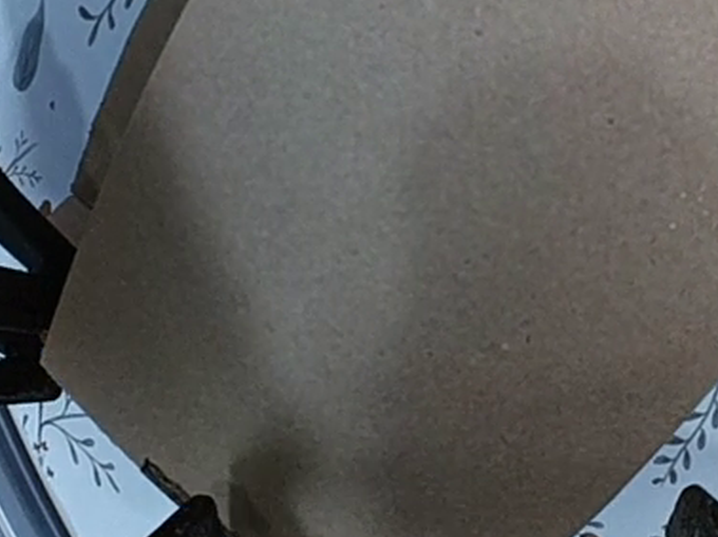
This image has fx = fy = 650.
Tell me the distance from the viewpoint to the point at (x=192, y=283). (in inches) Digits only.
3.9
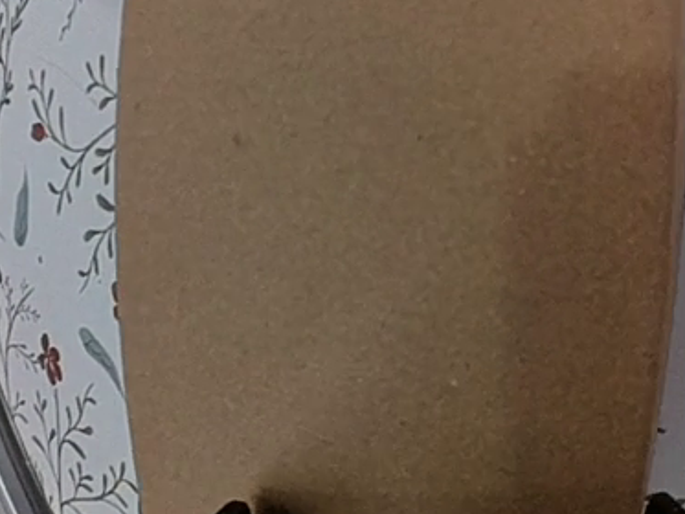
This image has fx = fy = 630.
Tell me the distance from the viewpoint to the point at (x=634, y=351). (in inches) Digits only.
2.6
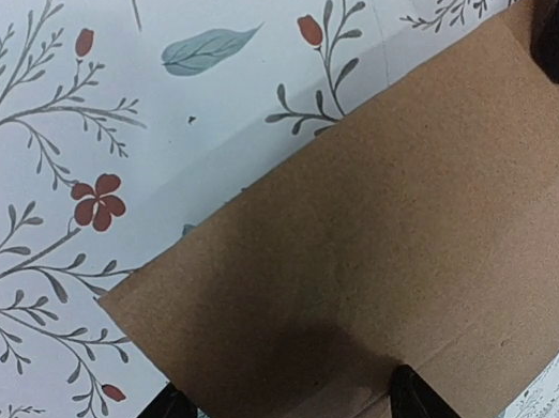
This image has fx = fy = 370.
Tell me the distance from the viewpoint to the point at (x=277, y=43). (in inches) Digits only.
4.1
